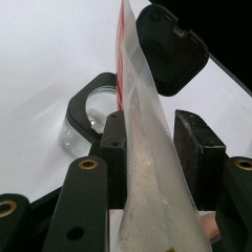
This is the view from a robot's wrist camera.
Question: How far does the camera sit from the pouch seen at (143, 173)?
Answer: 7.9 cm.

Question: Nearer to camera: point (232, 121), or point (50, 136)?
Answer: Point (50, 136).

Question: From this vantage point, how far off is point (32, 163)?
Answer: 25.5 cm.

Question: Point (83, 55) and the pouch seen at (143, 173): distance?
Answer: 29.6 cm.

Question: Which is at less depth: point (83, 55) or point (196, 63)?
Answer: Point (196, 63).

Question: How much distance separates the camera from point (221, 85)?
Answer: 42.5 cm.

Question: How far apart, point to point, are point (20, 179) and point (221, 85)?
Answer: 36.9 cm.

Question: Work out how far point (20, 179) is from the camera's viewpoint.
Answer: 24.5 cm.

